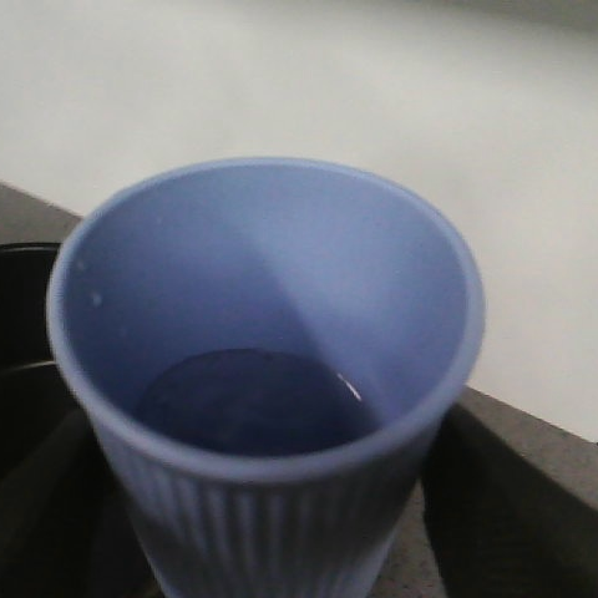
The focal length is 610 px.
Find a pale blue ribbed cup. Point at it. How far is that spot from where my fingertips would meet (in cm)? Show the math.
Where the fingertips would meet: at (271, 451), depth ~ 11.7 cm
Pale blue ribbed cup: at (263, 312), depth ~ 16.8 cm
Ahead = object depth - fingertip depth = 16.8 - 11.7 = 5.1 cm
Right of the fingertips ~ -0.2 cm
Down from the fingertips ~ -2.5 cm
Straight-line distance = sqrt(ahead**2 + right**2 + down**2) = sqrt(5.1**2 + (-0.2)**2 + (-2.5)**2) = 5.7 cm
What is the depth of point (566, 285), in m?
0.408
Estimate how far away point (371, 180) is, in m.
0.140
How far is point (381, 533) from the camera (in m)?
0.112
